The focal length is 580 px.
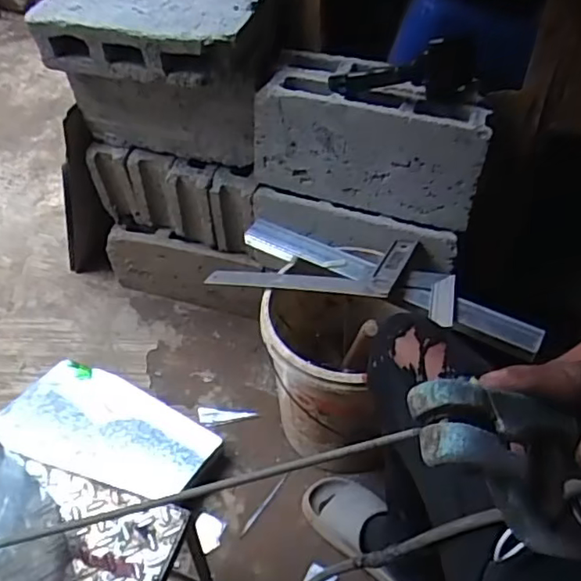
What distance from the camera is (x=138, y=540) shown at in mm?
752

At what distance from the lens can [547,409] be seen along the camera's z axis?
0.290m

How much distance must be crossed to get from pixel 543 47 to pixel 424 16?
221mm

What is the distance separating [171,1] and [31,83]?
61.83 inches

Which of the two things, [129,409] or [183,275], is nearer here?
[129,409]

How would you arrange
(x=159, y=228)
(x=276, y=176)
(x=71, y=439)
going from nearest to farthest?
(x=276, y=176), (x=71, y=439), (x=159, y=228)

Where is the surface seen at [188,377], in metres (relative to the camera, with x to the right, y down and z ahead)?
(-0.229, 0.195, 1.312)

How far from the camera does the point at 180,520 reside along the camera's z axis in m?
0.769

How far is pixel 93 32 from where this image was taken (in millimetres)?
987

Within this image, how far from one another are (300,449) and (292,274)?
354 mm

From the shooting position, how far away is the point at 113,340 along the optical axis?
137.3 cm

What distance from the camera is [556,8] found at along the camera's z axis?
91.9 centimetres

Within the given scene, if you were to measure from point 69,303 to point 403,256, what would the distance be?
2.908 feet

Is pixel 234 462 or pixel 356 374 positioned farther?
pixel 234 462

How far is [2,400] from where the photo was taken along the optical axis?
1.262 metres

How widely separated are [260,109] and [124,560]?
28.94 inches

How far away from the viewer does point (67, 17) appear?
0.995 metres

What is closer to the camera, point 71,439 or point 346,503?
point 346,503

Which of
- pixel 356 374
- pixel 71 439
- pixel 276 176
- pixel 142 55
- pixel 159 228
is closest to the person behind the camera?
pixel 356 374

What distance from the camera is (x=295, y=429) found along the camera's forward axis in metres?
1.085

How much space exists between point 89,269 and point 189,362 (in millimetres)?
411

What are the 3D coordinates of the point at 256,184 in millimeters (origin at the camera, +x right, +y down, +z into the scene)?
(-66, -209, 1142)

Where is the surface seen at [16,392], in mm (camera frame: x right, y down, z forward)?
(-598, 224, 1277)
